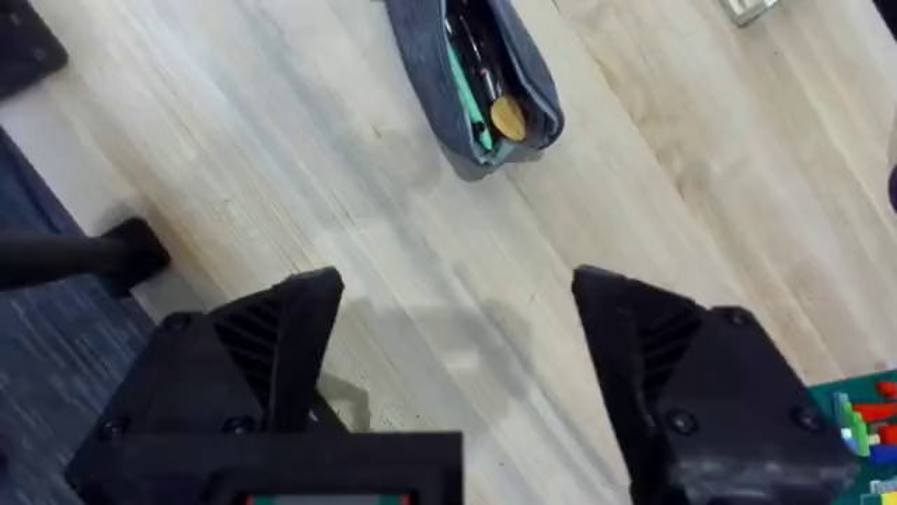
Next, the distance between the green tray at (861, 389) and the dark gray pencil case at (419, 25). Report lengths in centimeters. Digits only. 56.7
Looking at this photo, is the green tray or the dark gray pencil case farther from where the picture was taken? green tray
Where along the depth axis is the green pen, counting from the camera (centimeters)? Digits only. 43.2
